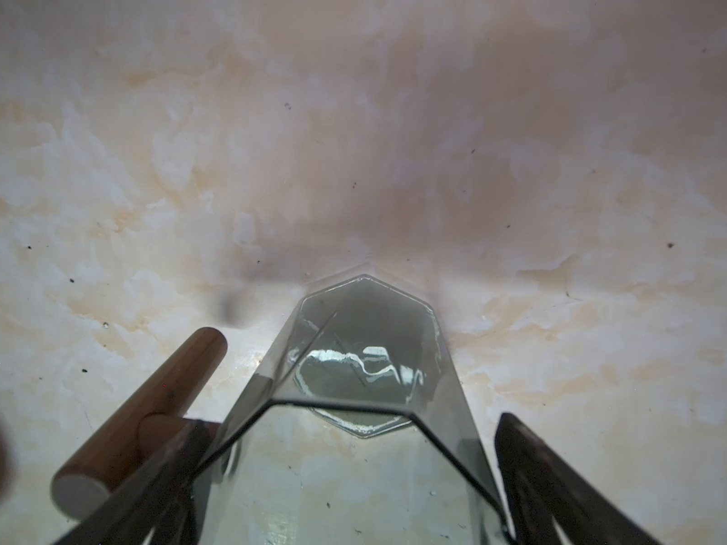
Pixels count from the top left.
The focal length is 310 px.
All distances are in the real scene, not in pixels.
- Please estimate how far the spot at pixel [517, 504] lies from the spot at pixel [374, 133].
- 143 mm
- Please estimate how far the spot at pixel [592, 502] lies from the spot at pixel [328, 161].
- 146 mm
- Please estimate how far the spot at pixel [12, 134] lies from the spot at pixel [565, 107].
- 298 mm
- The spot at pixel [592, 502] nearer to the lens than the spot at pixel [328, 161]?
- yes
